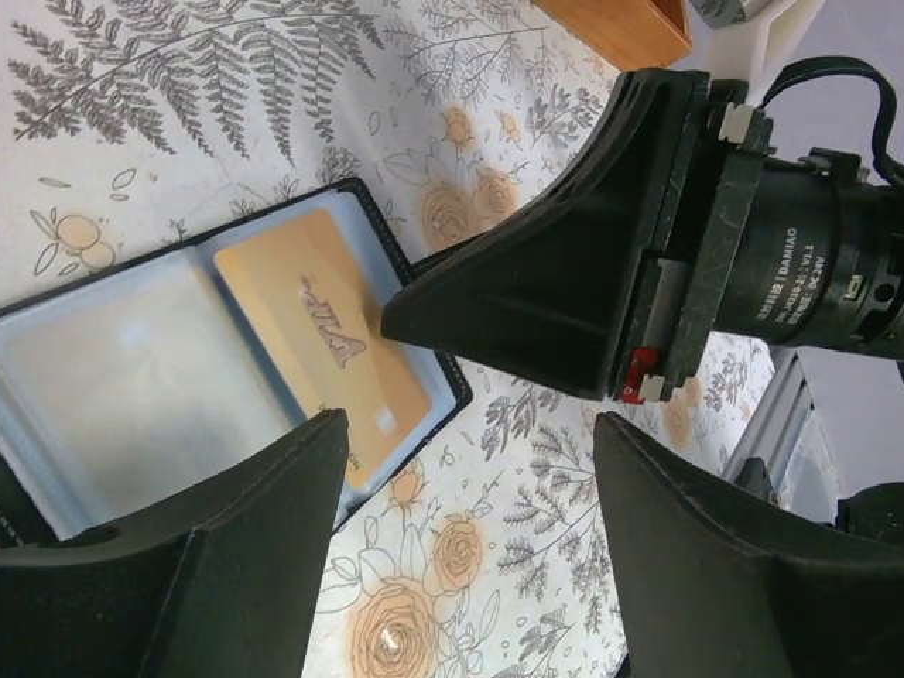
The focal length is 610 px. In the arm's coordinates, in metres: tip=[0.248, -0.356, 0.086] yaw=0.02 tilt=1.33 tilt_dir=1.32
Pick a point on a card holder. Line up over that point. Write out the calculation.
Card holder: at (51, 384)
Spot straight below the gripper: (297, 455)
Error right in the image ≈ -0.074 m
Error up in the image ≈ 0.007 m
Image right, in the arm's axes = (cos(yaw), sin(yaw)) = (cos(0.02), sin(0.02)) = (1.000, 0.020)
Image up, in the arm's axes = (-sin(yaw), cos(yaw)) = (-0.020, 1.000)
Move = error right · image right + error up · image up = -0.074 · (1.000, 0.020) + 0.007 · (-0.020, 1.000) = (-0.074, 0.006) m
Target = tip + move = (0.248, -0.356) + (-0.074, 0.006) = (0.174, -0.350) m
Length of the move = √((-0.074)² + 0.006²) = 0.074 m
Already lined up (within 0.02 m)? 0.074 ≥ 0.02, so no
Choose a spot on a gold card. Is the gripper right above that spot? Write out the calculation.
Gold card: at (291, 274)
Spot straight below the gripper: (297, 455)
Error right in the image ≈ -0.017 m
Error up in the image ≈ 0.056 m
Image right, in the arm's axes = (cos(yaw), sin(yaw)) = (cos(0.02), sin(0.02)) = (1.000, 0.020)
Image up, in the arm's axes = (-sin(yaw), cos(yaw)) = (-0.020, 1.000)
Move = error right · image right + error up · image up = -0.017 · (1.000, 0.020) + 0.056 · (-0.020, 1.000) = (-0.018, 0.056) m
Target = tip + move = (0.248, -0.356) + (-0.018, 0.056) = (0.230, -0.300) m
Length of the move = √((-0.018)² + 0.056²) = 0.059 m
Lined up (within 0.02 m)? 0.059 ≥ 0.02, so no
